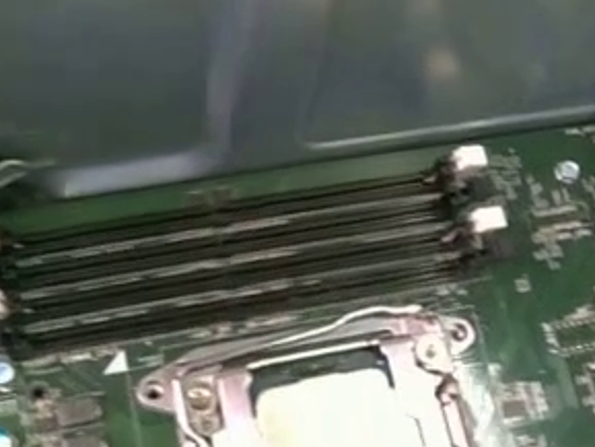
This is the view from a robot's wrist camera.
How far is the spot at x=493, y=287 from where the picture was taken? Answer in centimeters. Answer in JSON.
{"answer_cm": 25.9}
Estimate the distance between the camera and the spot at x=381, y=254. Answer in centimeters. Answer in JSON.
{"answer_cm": 25.3}
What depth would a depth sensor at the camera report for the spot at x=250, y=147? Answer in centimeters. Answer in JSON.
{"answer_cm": 25.1}
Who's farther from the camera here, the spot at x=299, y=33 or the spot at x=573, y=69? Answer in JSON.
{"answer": "spot at x=573, y=69"}
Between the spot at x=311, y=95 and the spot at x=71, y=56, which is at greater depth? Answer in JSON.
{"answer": "spot at x=311, y=95"}
